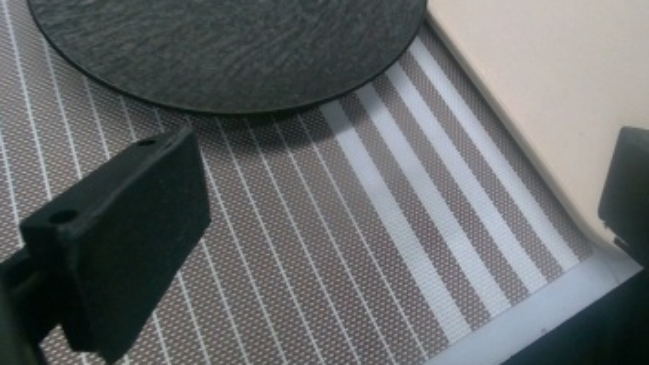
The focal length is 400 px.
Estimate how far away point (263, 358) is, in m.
0.153
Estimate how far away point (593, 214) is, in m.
0.204
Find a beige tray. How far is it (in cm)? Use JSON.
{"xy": [615, 59], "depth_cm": 25.9}
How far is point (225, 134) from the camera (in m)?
0.193
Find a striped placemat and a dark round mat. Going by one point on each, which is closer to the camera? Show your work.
Striped placemat: pixel (294, 269), depth: about 17.0 cm
Dark round mat: pixel (230, 20), depth: about 21.0 cm
Compare the depths: 17.0 < 21.0
Answer: striped placemat
